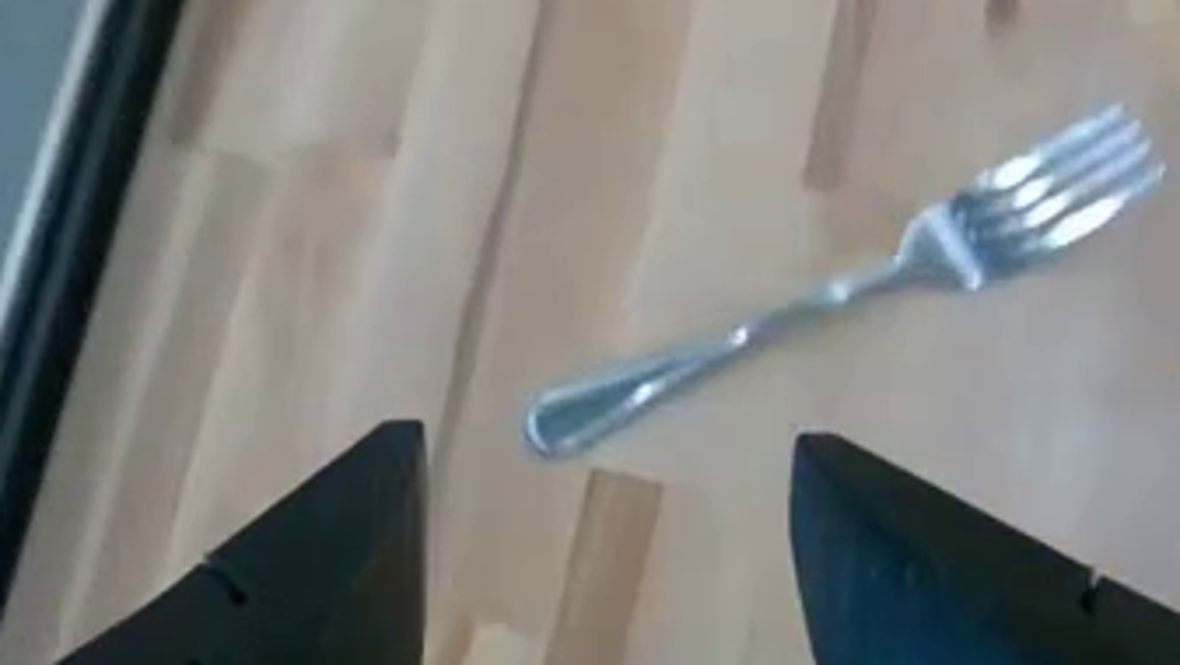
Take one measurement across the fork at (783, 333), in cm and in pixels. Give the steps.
Actual size ≈ 19.8 cm
Edge pixels: (542, 457), (1153, 144)
Size in the image = √((1153 − 542)² + (457 − 144)²) = 687 px
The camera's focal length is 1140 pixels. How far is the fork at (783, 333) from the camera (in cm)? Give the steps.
Depth = focal length × actual size ÷ size in the image = 1140 × 19.8 ÷ 687 = 32.9 cm
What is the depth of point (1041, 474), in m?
0.309
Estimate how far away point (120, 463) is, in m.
0.379
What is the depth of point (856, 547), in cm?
8.9
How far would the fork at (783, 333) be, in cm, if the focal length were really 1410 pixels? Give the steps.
Depth = focal length × actual size ÷ size in the image = 1410 × 19.8 ÷ 687 = 40.6 cm
